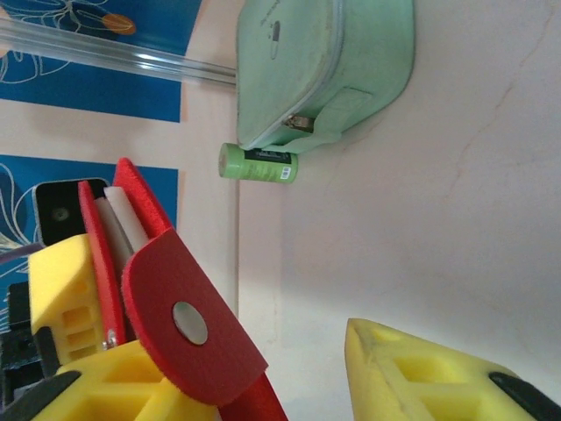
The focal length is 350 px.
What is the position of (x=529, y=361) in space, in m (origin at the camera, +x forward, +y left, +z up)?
(0.206, -0.151, -0.091)

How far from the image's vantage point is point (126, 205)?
0.106 meters

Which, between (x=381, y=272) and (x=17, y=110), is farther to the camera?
(x=17, y=110)

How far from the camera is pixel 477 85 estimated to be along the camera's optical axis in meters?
0.246

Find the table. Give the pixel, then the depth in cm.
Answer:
(421,211), 28.9 cm

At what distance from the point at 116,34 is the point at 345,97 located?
59.8cm

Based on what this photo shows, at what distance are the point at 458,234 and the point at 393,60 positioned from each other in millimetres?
156

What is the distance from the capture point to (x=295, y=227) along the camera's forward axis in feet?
1.659

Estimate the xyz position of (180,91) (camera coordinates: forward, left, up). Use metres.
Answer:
(0.789, 0.227, 0.273)

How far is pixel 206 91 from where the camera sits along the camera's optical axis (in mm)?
815

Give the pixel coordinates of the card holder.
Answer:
(166, 281)

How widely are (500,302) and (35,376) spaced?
0.902ft

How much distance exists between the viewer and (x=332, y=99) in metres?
0.314

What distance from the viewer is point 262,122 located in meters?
0.403

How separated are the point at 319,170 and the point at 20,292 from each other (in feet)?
1.128

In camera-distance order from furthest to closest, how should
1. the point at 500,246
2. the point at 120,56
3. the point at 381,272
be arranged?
the point at 120,56, the point at 381,272, the point at 500,246

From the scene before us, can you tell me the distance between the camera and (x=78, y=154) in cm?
68.9

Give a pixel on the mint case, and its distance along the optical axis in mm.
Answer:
(324,62), 279 mm

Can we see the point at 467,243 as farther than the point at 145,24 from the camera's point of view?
No

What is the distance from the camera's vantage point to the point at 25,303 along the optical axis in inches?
6.92
